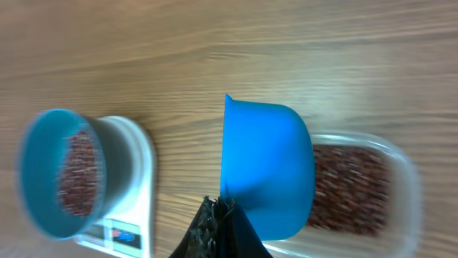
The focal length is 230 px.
- L/R of the blue scoop near (268, 165) w.r.t. gripper: Right
- TCP line-up move for the scale near (118, 236): 173 millimetres to the left; 235 millimetres down
- gripper advance needed to reach the scale near (118, 236): 187 millimetres
- Camera frame vertical offset sign from the tool axis for the blue scoop near (268, 165): Up
